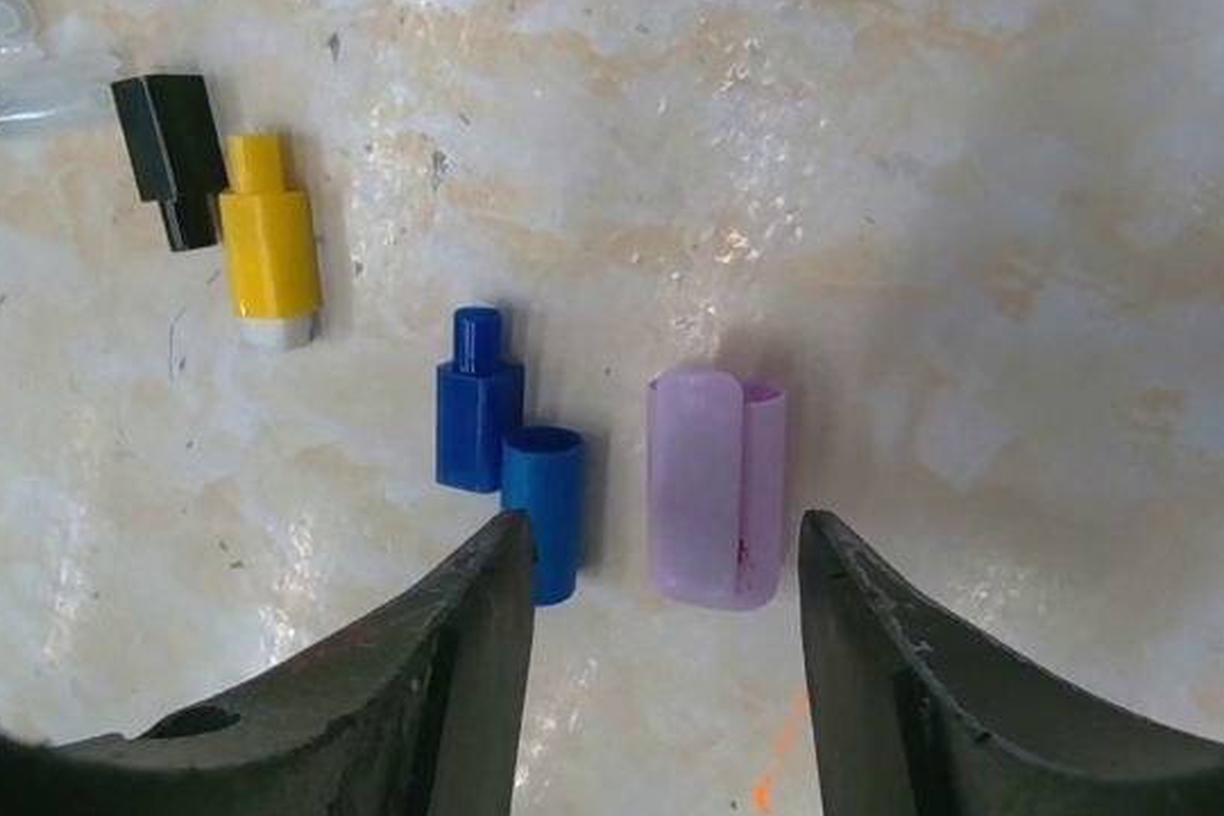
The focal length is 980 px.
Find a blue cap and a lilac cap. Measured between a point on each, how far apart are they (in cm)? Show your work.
Blue cap: pixel (542, 463), depth ≈ 17.5 cm
Lilac cap: pixel (717, 413), depth ≈ 15.9 cm
Difference in the image plane ≈ 3.2 cm
Depth difference = 17.5 - 15.9 = 1.6 cm
Distance = √(difference in the image plane² + depth difference²) = √(3.2² + 1.6²) = 3.6 cm
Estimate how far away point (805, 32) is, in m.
0.153
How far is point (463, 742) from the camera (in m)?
0.098
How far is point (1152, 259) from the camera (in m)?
0.146
